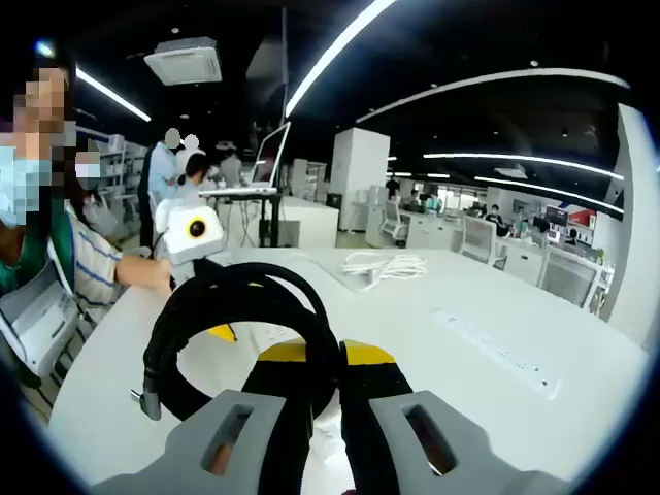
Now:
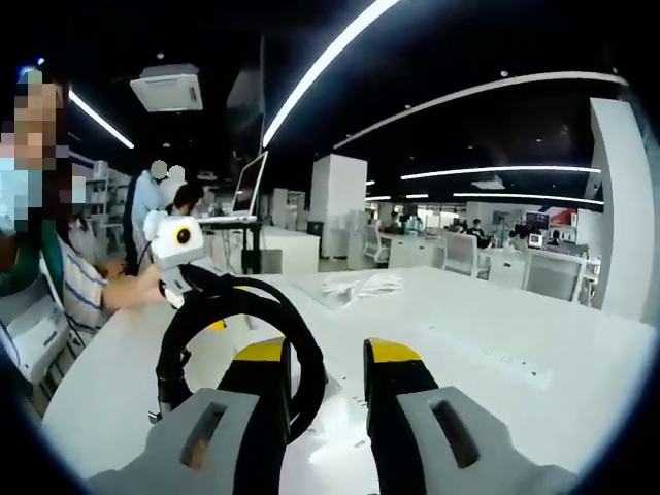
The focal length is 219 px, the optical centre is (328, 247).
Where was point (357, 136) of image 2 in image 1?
[381, 111]
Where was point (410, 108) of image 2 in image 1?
[437, 87]
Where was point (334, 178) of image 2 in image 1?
[356, 152]
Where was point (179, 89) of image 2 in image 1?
[197, 62]
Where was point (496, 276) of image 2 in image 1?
[512, 267]
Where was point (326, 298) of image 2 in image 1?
[346, 277]
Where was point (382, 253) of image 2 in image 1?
[400, 230]
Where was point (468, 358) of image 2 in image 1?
[485, 356]
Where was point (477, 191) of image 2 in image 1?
[499, 177]
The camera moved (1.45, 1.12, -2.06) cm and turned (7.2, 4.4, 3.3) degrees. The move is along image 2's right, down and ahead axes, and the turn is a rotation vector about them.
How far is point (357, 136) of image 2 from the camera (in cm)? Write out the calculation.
In image 1: (381, 111)
Lens distortion: too large to triangulate
Depth ≈ 395.1 cm
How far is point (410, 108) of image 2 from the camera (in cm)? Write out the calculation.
In image 1: (437, 87)
Lens distortion: too large to triangulate
Depth ≈ 265.3 cm
